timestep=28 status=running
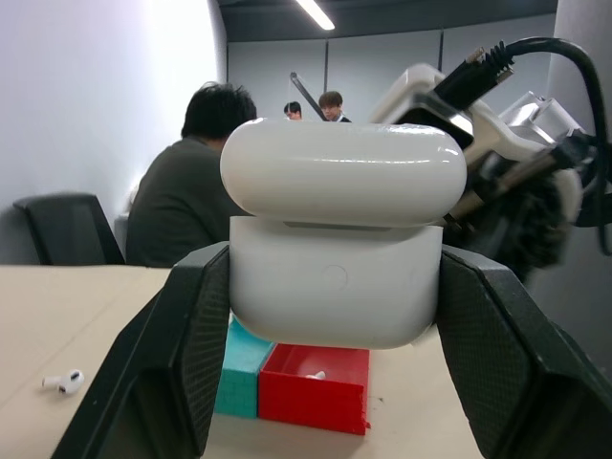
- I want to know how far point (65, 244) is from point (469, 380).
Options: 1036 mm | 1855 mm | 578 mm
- 1036 mm
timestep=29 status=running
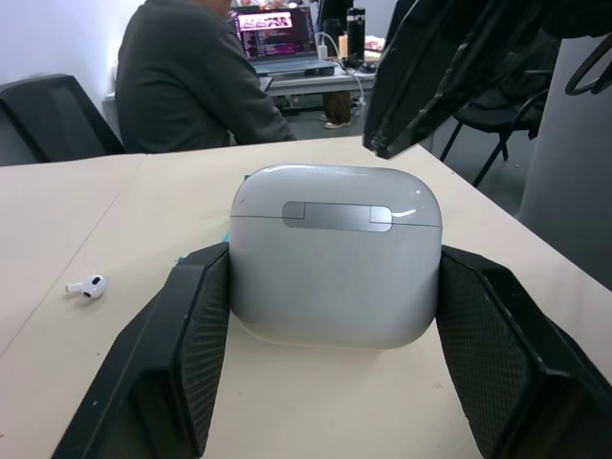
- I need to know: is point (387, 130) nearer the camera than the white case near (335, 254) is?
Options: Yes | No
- No
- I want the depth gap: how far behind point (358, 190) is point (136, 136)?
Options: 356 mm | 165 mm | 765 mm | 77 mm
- 765 mm
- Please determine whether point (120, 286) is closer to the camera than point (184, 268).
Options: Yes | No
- No
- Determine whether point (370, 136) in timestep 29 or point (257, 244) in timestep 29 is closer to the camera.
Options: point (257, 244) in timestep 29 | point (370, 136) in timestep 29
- point (257, 244) in timestep 29
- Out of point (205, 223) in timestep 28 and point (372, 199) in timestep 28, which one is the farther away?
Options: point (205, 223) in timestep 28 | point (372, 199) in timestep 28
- point (205, 223) in timestep 28
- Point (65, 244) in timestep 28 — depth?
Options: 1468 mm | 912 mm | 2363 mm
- 912 mm
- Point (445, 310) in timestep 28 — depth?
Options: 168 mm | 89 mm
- 89 mm
